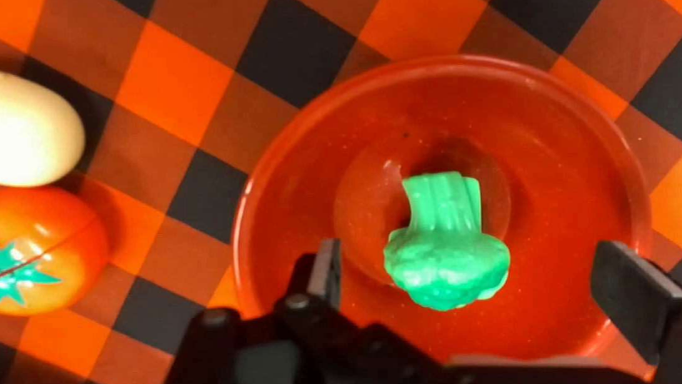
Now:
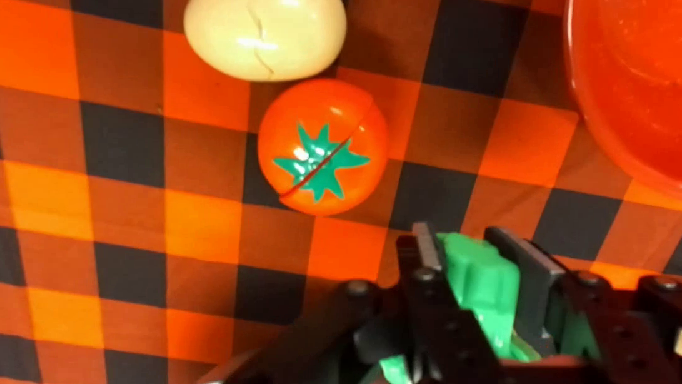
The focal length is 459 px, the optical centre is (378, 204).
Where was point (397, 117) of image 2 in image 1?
[137, 236]
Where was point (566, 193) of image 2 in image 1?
hidden
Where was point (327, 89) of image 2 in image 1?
[39, 206]
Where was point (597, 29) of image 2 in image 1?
[326, 225]
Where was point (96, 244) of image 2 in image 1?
out of view
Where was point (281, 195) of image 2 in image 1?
out of view
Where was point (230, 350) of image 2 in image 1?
out of view
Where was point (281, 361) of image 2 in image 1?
on the gripper
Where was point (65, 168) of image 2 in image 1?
out of view
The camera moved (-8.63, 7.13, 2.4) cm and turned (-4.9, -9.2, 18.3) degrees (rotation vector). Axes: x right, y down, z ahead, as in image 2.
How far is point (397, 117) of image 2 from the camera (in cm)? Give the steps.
In image 1: (137, 236)
Lens distortion: small
Without the rotation = (137, 236) rotated by (4.9, 9.2, -18.3) degrees = (239, 254)
Shift in x = 239 - 397 = -158 px
Pixels from centre = 239 - 378 = -139 px
Depth = (focal length * move right - pixels from centre * move ahead) / shift = (459 * (-8.63) - (-139) * 2.4) / (-158) = (-3961.17 - (-333.6)) / (-158) = -3627.57 / (-158) = 23.0 cm
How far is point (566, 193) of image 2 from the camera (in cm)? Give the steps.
In image 1: hidden, so can't triangulate
Estimated depth: about 24.8 cm
